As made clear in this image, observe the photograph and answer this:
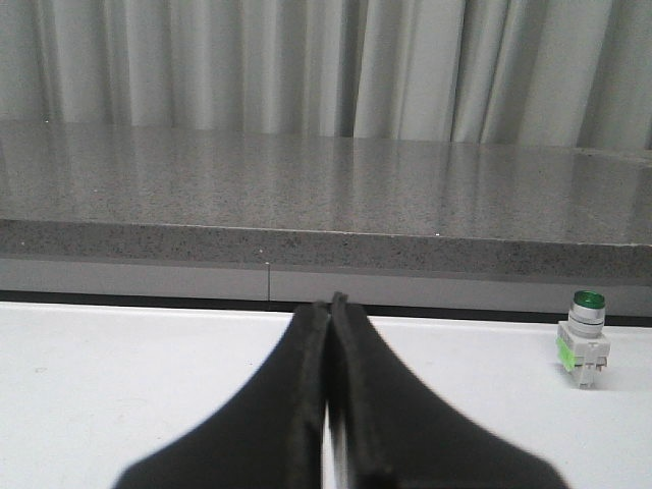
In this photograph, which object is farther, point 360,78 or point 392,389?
point 360,78

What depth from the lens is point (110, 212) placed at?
54.5cm

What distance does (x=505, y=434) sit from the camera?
0.38m

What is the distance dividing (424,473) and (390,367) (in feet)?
0.10

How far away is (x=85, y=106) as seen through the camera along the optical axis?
109.4 cm

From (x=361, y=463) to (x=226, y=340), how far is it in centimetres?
44.7

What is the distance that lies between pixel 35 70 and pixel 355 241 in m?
0.93

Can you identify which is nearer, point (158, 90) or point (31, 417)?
point (31, 417)

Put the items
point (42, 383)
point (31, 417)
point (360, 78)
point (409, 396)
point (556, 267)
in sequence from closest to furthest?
1. point (409, 396)
2. point (31, 417)
3. point (42, 383)
4. point (556, 267)
5. point (360, 78)

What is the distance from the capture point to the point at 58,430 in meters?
0.37

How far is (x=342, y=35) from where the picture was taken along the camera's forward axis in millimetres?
1027

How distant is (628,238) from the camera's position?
1.706 ft

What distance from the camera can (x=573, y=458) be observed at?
0.36 metres

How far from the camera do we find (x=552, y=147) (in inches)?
42.41

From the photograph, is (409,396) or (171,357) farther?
(171,357)

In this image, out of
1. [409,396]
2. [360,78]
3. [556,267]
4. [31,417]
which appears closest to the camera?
[409,396]

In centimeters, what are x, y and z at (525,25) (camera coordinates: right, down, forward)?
(40.5, -40.0, 102.8)

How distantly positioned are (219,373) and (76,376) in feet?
0.39

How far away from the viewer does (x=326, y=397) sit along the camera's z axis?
0.10m

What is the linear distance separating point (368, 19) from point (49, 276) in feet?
2.50

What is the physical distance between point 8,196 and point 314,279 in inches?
14.61

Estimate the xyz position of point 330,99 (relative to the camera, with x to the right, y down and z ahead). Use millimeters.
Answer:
(8, -263, 1071)

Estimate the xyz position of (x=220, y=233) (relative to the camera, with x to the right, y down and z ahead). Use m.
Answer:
(-0.109, 0.012, 0.514)
